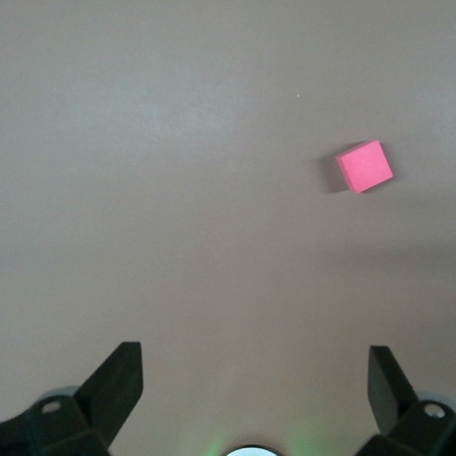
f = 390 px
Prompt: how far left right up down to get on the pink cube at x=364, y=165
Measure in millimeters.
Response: 134 right, then 108 up

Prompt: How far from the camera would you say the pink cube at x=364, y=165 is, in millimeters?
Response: 563

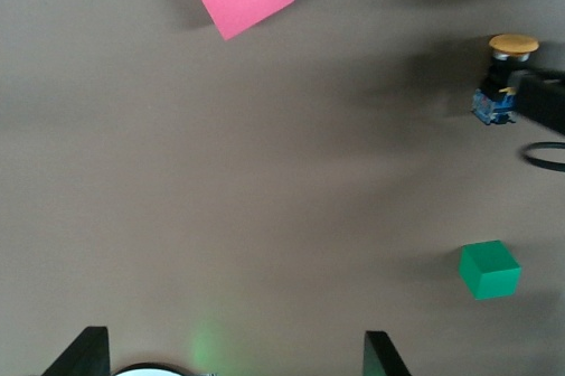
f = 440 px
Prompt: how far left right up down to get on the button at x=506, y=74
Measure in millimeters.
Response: 229 right, then 147 up

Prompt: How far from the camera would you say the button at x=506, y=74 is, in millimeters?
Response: 390

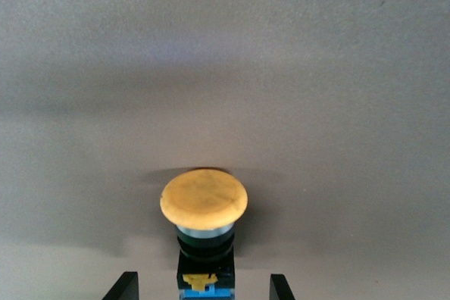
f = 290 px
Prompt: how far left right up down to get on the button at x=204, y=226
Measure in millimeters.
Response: 3 right, then 49 up

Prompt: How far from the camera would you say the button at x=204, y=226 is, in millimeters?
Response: 118

